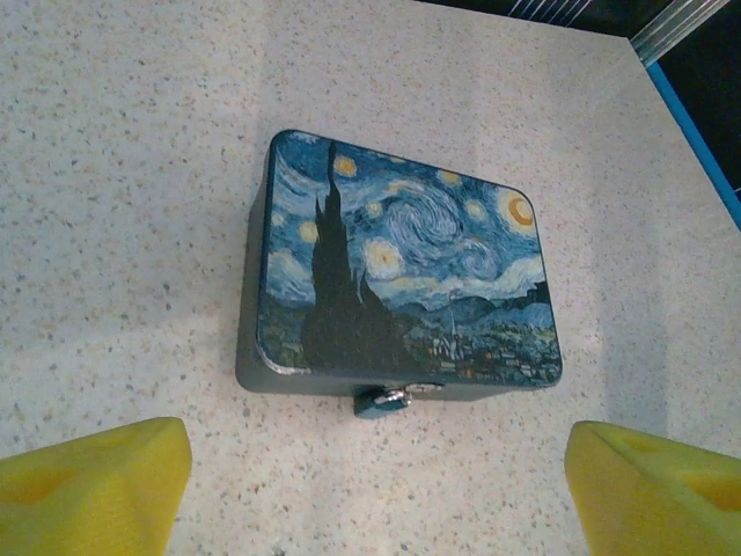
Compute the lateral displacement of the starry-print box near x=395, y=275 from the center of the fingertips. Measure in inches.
right 0.3
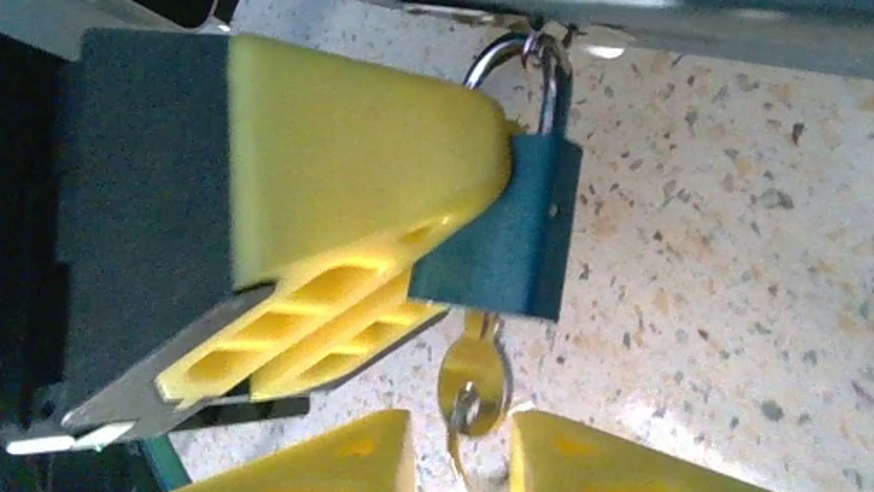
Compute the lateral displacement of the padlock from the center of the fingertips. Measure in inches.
right 0.2
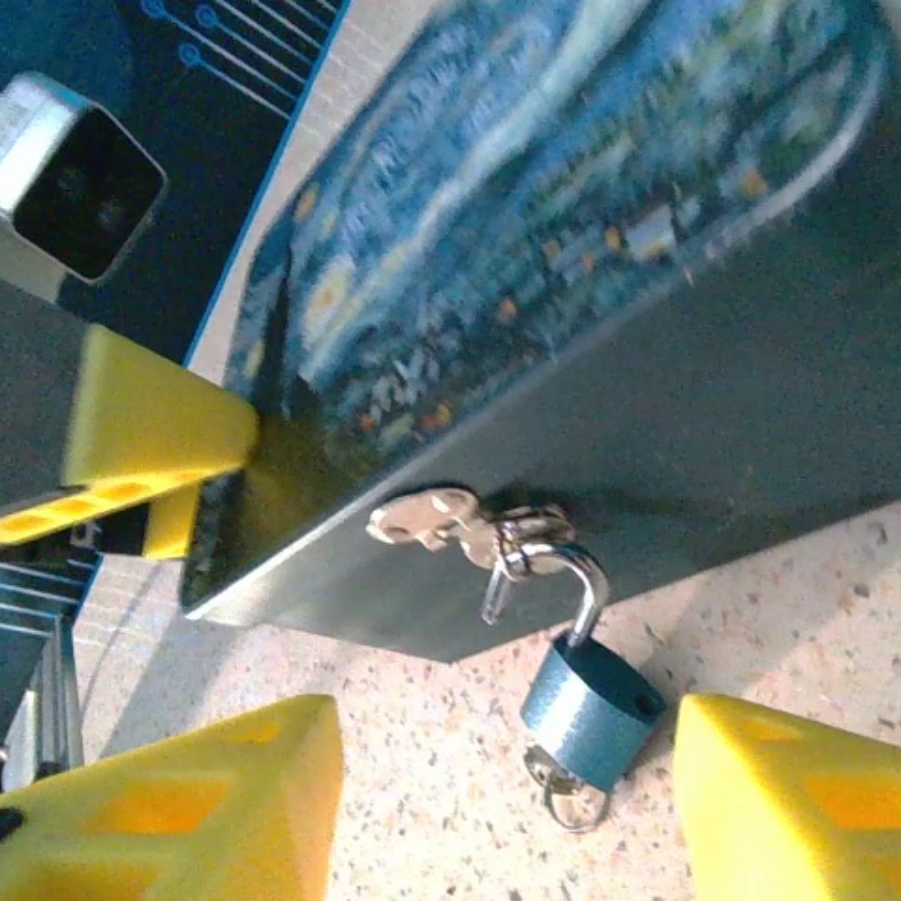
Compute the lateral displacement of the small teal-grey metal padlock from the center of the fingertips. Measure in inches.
right 0.6
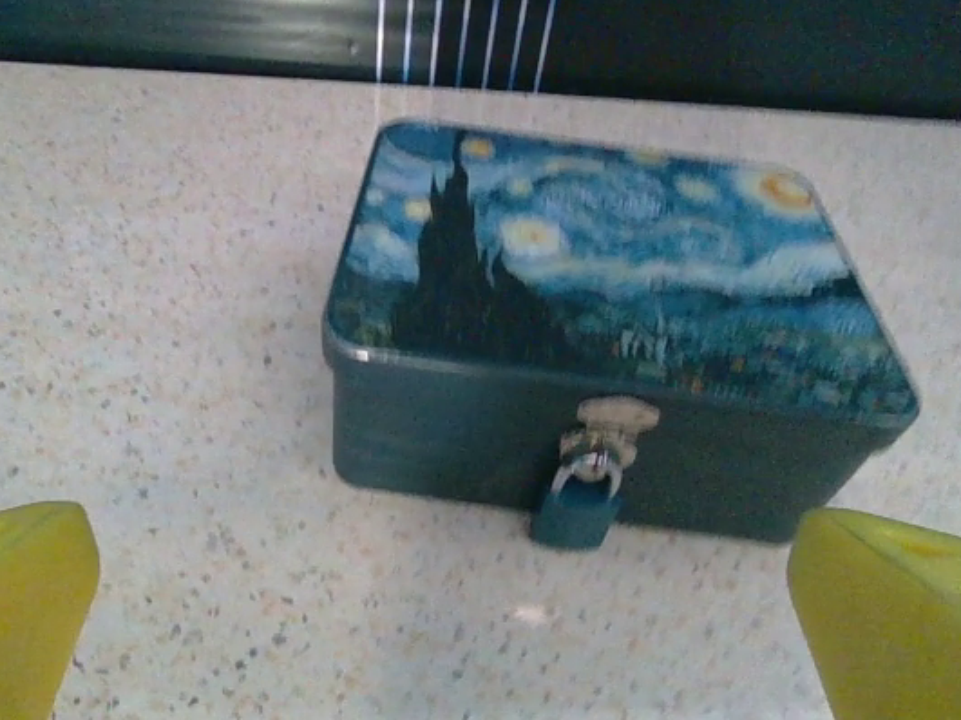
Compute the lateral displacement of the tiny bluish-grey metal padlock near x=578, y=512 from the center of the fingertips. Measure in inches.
right 1.7
